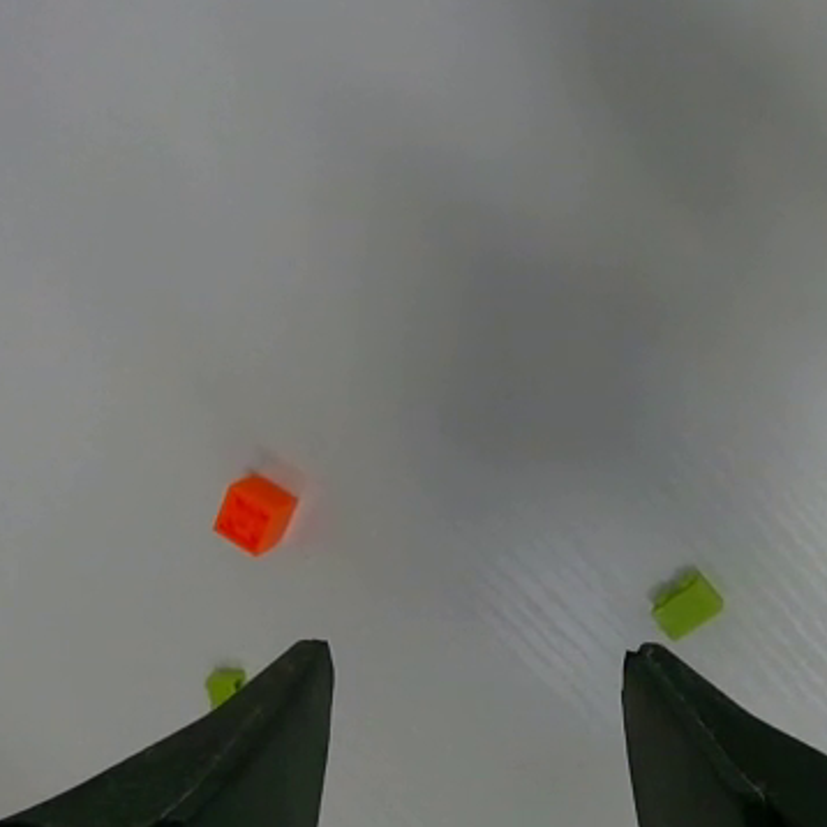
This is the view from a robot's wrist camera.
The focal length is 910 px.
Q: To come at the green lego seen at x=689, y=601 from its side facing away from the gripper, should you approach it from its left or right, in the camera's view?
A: Right.
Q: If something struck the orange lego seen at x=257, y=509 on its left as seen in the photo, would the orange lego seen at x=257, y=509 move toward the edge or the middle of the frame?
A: The middle.
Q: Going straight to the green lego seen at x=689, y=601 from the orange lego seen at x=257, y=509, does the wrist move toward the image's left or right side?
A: Right.
